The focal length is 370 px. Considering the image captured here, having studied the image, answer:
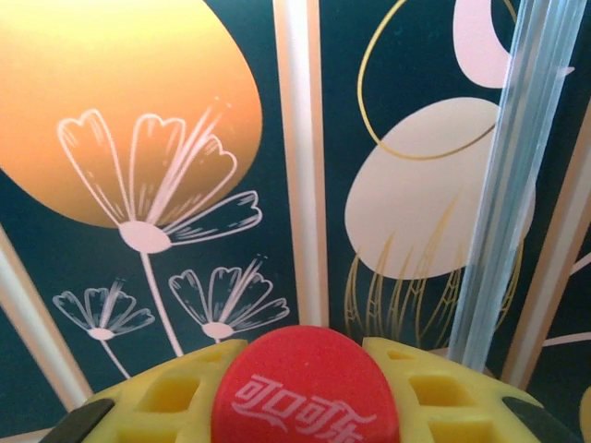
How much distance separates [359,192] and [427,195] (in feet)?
0.297

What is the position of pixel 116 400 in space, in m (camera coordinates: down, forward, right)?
(0.031, 0.064, -0.031)

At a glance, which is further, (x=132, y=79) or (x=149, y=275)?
(x=149, y=275)

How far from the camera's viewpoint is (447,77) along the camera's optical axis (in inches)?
15.31

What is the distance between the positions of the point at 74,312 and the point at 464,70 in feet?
1.752

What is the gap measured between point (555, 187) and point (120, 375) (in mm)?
606

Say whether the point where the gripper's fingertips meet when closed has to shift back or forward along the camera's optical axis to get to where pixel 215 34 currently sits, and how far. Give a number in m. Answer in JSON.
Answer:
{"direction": "forward", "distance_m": 0.237}

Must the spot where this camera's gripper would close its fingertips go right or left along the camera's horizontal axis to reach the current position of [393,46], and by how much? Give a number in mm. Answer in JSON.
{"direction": "right", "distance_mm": 97}

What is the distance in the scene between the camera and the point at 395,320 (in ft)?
1.839

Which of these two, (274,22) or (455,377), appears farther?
(274,22)

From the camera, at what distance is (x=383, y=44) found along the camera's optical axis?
0.361 m

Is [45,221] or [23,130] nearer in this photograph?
[23,130]

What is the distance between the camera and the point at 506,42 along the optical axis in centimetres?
38.2

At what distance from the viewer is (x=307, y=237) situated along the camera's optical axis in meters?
0.457

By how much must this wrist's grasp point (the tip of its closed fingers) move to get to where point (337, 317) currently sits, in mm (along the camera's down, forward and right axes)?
(100, 440, 60)

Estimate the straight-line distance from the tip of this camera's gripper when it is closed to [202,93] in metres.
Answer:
0.319

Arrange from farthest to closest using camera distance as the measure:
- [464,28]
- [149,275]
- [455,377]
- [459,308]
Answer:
1. [459,308]
2. [149,275]
3. [464,28]
4. [455,377]

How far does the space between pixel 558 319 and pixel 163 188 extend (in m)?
0.481

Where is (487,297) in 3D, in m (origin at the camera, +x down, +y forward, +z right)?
(0.104, 0.523, 0.277)

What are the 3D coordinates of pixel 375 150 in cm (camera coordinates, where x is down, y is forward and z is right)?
(-8.5, 41.6, 9.1)

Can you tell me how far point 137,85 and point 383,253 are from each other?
0.351m

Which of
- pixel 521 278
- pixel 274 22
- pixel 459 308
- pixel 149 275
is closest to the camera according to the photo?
pixel 274 22

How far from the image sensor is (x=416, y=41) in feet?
1.198

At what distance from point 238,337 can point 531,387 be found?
40.9cm

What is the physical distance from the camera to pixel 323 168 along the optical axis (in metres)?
0.415

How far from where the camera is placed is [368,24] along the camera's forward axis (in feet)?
1.146

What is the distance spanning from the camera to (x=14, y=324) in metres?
0.440
